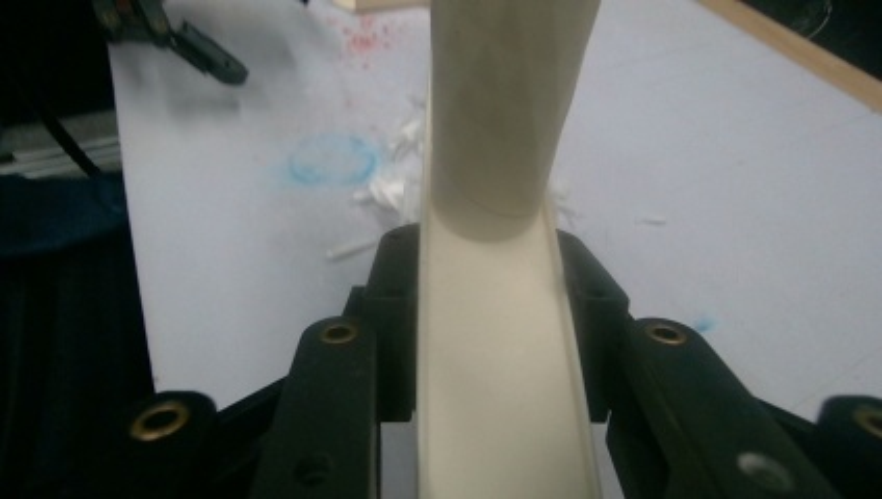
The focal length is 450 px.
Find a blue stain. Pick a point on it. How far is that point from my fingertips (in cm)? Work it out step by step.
Where the fingertips would meet: pixel (476, 275), depth ≈ 11.2 cm
Blue stain: pixel (331, 161), depth ≈ 25.6 cm
Forward = object depth − fingertip depth = 25.6 − 11.2 = 14.4 cm
Right of the fingertips ≈ -7.0 cm
Down from the fingertips ≈ -5.6 cm
Distance = √(forward² + right² + down²) = √(14.4² + (-7.0)² + (-5.6)²) = 17.0 cm
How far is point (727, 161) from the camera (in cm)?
28.7
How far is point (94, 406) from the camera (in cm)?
20.5
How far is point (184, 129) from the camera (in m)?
0.26
